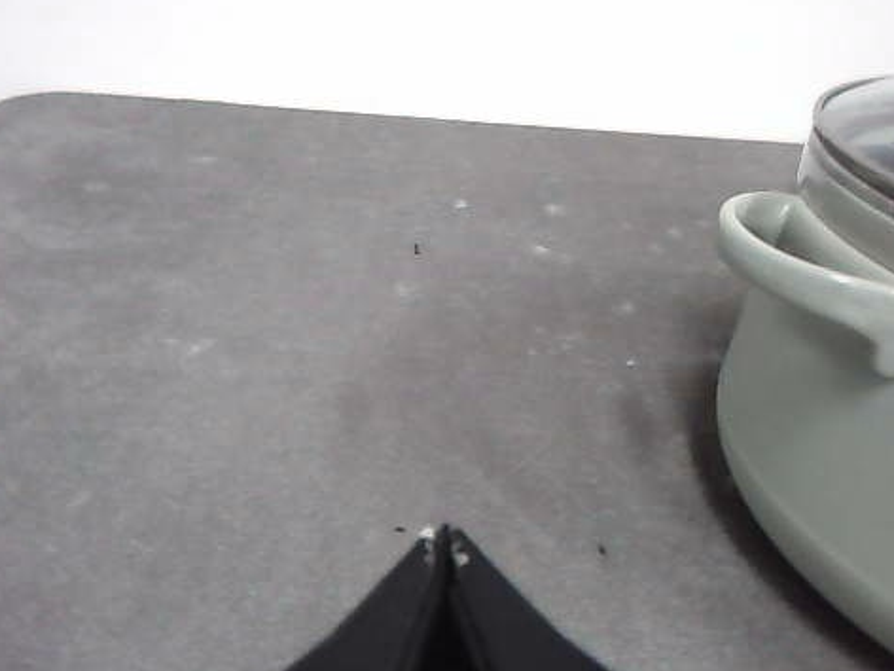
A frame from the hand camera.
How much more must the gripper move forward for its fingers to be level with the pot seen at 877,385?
Close to 10.6 centimetres.
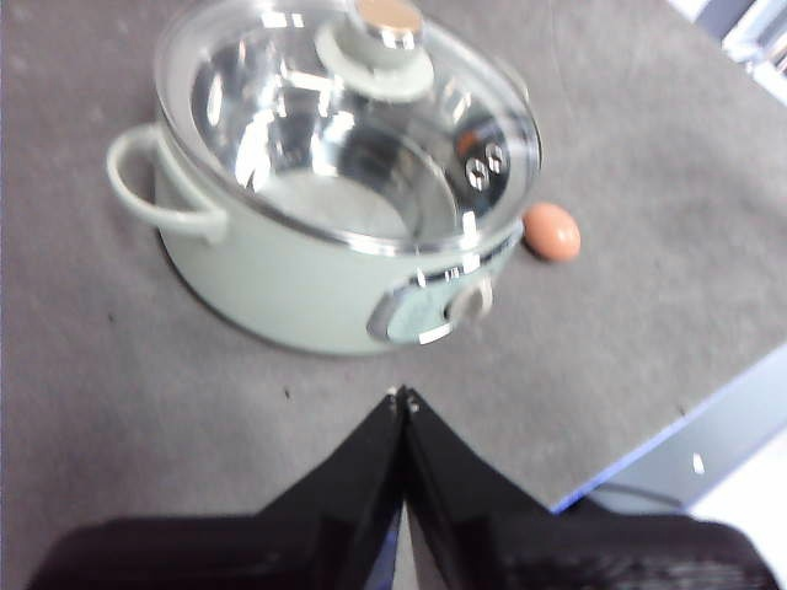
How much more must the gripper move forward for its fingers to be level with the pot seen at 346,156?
Close to 36.9 centimetres.
